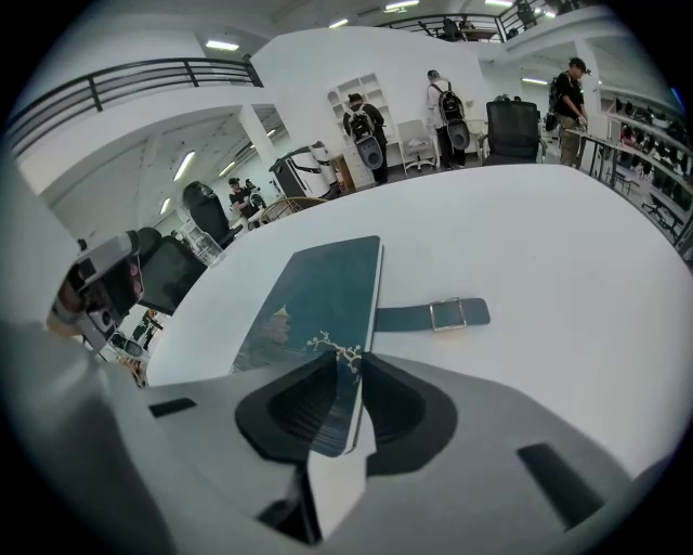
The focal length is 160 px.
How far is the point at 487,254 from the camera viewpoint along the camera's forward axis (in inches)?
5.54

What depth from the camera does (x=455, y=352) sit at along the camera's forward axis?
0.100 metres

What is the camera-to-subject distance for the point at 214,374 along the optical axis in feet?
0.521

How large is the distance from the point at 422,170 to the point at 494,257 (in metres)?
3.196

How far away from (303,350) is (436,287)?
136 mm

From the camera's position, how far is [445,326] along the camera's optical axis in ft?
0.376

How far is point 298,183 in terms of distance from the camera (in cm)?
235.5

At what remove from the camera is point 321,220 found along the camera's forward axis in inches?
14.10

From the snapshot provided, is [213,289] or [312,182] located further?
[312,182]

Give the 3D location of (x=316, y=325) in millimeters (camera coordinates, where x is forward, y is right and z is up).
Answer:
(144, -29, -50)

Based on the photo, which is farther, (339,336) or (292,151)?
(292,151)

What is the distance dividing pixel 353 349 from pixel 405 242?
147mm

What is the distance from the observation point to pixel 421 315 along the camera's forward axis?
12.8 cm

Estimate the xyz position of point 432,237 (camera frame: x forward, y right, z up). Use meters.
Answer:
(0.189, 0.106, 0.042)

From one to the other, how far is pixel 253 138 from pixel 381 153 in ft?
7.510

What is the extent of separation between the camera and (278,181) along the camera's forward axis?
2.372 metres

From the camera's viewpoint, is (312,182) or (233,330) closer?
(233,330)
